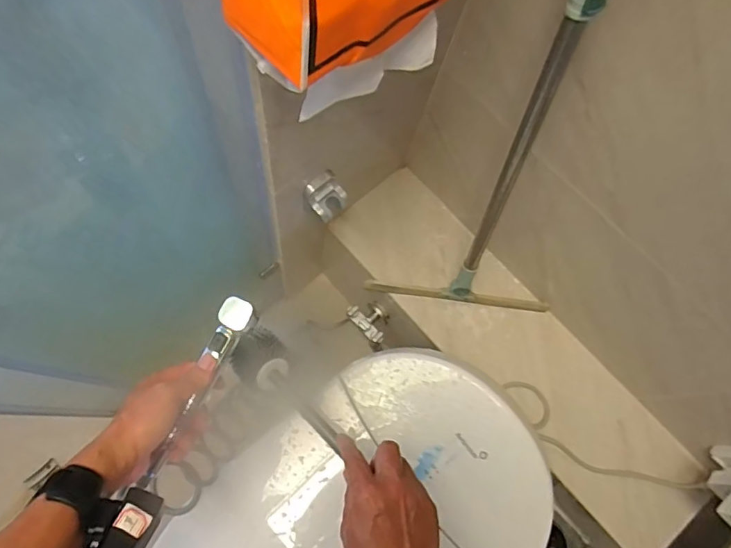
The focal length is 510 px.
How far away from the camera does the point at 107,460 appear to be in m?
0.410

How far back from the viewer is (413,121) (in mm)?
883

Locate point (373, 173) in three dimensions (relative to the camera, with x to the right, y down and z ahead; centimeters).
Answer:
(1.2, -18.6, 95.5)

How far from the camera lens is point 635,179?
0.649 meters

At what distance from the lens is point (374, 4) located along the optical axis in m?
0.318

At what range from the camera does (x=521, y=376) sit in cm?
93.2

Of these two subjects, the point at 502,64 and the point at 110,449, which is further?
the point at 502,64

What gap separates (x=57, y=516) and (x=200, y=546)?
1.287ft

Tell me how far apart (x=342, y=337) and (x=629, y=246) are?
585 millimetres

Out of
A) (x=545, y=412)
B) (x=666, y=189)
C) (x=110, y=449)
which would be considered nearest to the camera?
(x=110, y=449)

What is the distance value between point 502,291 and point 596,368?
0.205 meters

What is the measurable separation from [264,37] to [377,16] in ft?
0.243

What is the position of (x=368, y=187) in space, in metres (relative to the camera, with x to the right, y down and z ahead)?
(0.003, -0.164, 0.985)

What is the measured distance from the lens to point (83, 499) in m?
0.374

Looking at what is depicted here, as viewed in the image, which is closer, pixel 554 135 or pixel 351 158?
pixel 554 135

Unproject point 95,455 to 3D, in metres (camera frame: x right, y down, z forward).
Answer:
(-0.223, 0.150, 0.403)

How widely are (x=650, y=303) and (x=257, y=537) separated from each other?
0.640m

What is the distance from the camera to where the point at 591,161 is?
2.219 ft

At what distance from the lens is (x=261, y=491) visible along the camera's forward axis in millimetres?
707

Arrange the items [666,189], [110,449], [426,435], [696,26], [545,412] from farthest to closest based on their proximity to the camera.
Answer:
1. [545,412]
2. [426,435]
3. [666,189]
4. [696,26]
5. [110,449]

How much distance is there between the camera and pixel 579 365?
948 millimetres

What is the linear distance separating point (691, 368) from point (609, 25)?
51.9 cm

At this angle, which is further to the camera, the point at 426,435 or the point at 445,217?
the point at 445,217
